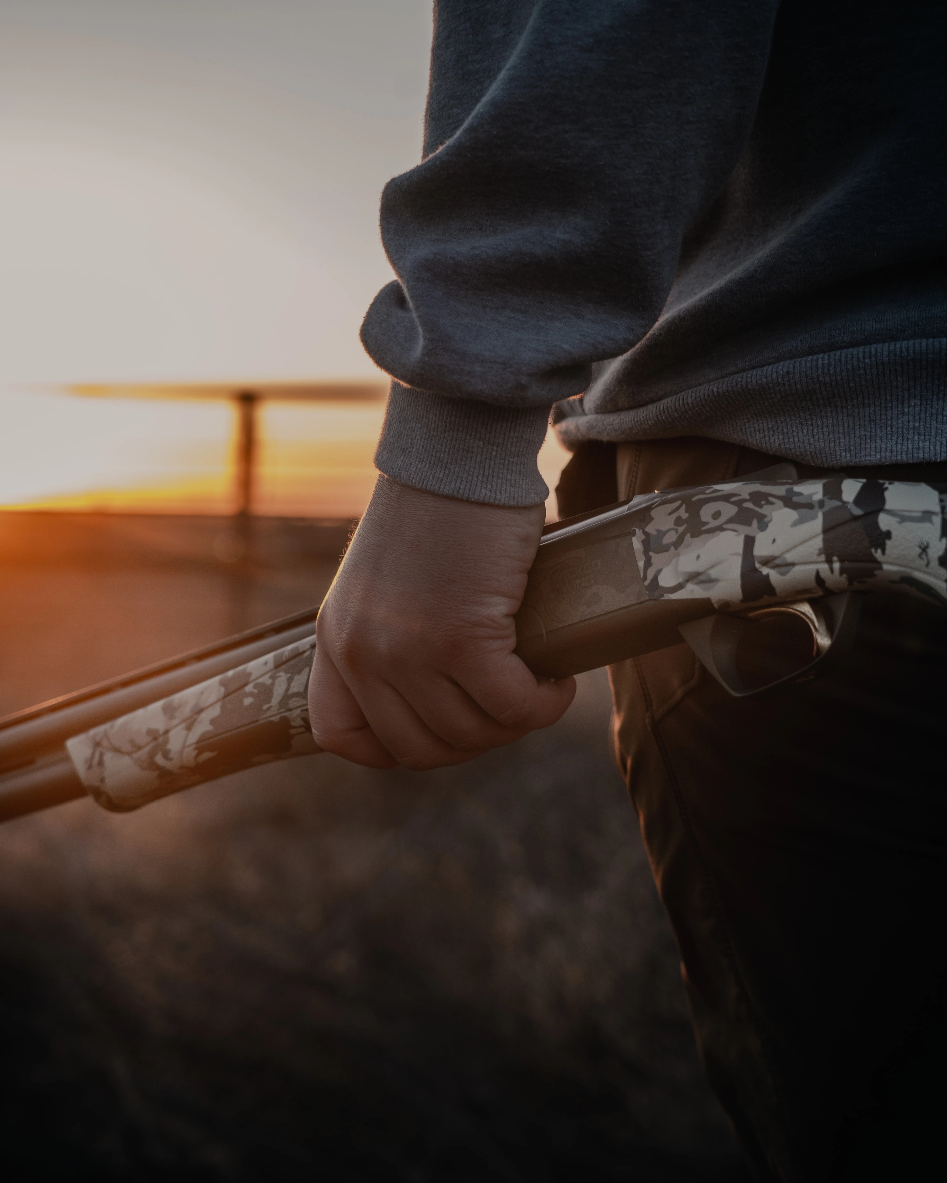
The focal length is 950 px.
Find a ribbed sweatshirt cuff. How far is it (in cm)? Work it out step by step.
Location: (463, 447)
Opposite edges: (382, 428), (537, 469)
Span in pixels = sqrt((537 - 382)**2 + (469 - 428)**2) = 160 px
Physical span ~ 8.0 cm
Distance from the camera = focal length * physical span / span in pixels = 950 * 8.0 / 160 = 47.5 cm
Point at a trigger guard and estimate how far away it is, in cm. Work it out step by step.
Location: (734, 629)
Opposite edges: (696, 655), (857, 622)
Span in pixels = sqrt((857 - 696)**2 + (655 - 622)**2) = 164 px
Physical span ~ 8.5 cm
Distance from the camera = focal length * physical span / span in pixels = 950 * 8.5 / 164 = 49.2 cm
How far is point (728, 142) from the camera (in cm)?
44.9
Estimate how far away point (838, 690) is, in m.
0.486
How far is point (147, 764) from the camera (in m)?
0.699
